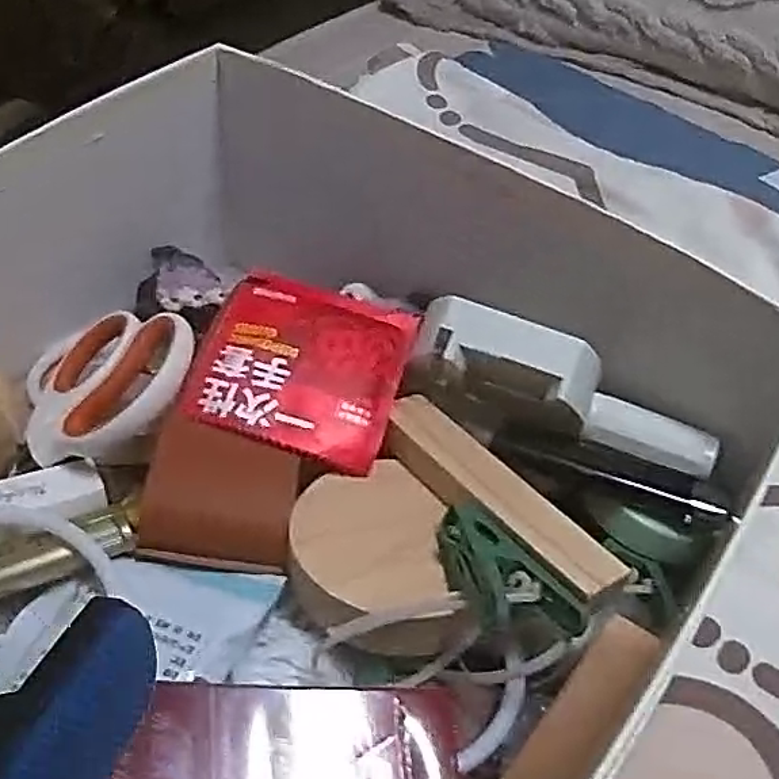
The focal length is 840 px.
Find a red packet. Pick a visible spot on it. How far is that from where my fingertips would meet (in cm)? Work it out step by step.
Where the fingertips would meet: pixel (516, 598), depth ≈ 12.9 cm
Red packet: pixel (297, 366), depth ≈ 25.9 cm
Forward = object depth - fingertip depth = 25.9 - 12.9 = 13.0 cm
Right of the fingertips ≈ -6.8 cm
Down from the fingertips ≈ -3.7 cm
Total distance = √(forward² + right² + down²) = √(13.0² + (-6.8)² + (-3.7)²) = 15.1 cm
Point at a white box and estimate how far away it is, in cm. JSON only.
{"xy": [236, 157], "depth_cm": 33.0}
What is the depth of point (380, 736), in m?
0.171
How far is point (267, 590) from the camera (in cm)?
22.2
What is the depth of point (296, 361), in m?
0.259
